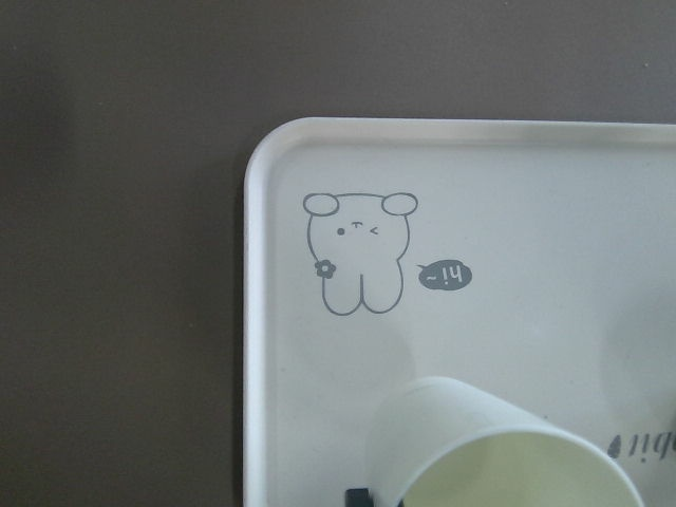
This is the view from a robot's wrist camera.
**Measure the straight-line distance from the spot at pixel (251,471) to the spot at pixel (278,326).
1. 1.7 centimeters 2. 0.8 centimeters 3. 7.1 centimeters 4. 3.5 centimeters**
3.

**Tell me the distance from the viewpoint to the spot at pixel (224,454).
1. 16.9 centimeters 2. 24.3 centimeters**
2.

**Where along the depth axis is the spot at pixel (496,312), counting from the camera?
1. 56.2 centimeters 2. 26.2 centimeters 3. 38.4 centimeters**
2.

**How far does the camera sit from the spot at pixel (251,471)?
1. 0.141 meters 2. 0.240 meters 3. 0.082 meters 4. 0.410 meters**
2.

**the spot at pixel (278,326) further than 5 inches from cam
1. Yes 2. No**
1.

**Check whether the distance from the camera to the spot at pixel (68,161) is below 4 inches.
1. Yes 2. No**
2.

